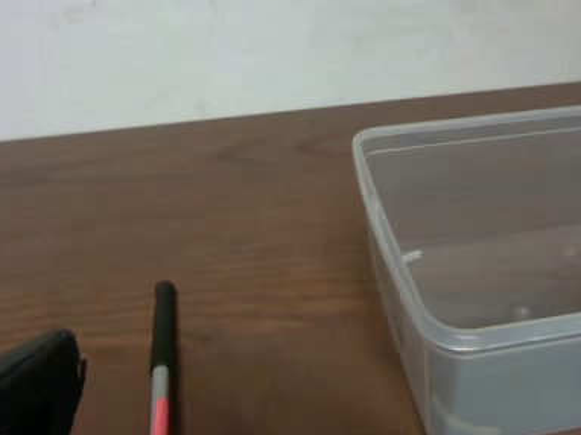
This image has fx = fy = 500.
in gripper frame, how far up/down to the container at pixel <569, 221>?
Down 13.8 centimeters
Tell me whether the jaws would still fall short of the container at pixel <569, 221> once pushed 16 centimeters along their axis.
Yes
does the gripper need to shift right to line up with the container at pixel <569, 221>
Yes
